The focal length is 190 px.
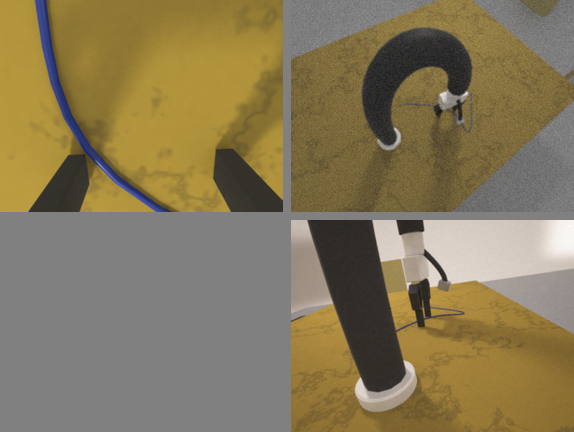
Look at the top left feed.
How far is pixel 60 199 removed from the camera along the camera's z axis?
0.073m

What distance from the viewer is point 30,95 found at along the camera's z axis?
3.67 inches

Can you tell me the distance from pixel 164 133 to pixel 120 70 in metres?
0.039

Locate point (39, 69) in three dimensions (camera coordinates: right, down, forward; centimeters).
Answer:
(-4.7, -1.7, 8.9)

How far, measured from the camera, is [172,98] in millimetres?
94

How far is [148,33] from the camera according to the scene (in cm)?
8.4

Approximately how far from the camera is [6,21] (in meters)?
0.082

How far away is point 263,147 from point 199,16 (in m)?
0.076

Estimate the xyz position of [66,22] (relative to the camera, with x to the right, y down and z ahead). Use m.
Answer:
(-0.032, -0.036, 0.082)

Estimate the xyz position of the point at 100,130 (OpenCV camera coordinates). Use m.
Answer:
(-0.021, 0.012, 0.100)

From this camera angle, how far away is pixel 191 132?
100 mm

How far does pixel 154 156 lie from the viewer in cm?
10.5

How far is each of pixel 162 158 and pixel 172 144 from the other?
0.033 ft

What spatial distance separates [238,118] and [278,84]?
24 millimetres

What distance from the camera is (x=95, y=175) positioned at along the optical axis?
0.359 ft

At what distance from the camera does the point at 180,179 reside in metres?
0.110
